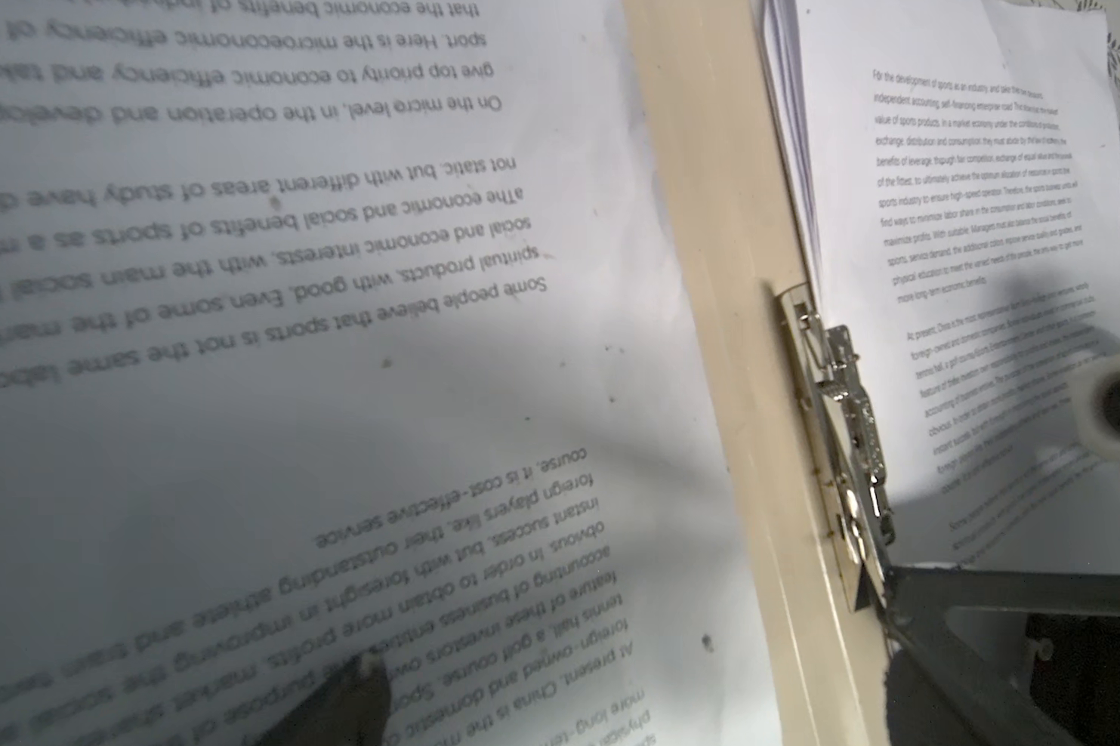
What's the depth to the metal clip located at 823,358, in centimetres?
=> 15.6 centimetres
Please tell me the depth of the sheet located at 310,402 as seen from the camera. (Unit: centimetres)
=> 9.4 centimetres
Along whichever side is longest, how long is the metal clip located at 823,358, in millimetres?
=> 88 millimetres
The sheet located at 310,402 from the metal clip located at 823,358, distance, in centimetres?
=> 13.3 centimetres
